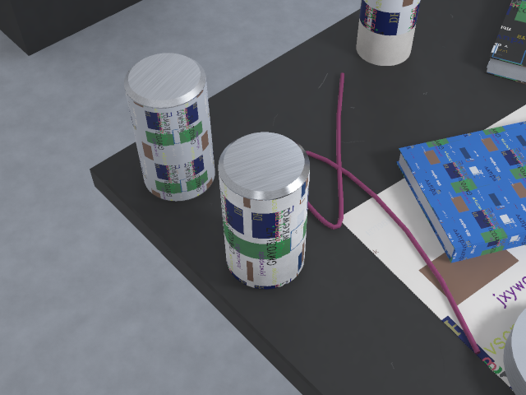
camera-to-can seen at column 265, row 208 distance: 49.2 cm
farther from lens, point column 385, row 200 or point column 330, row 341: point column 385, row 200
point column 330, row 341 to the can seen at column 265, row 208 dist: 12.8 cm
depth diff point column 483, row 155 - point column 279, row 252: 10.8 cm
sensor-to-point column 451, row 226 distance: 59.1 cm
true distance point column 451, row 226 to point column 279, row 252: 15.7 cm
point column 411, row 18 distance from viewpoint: 71.9 cm
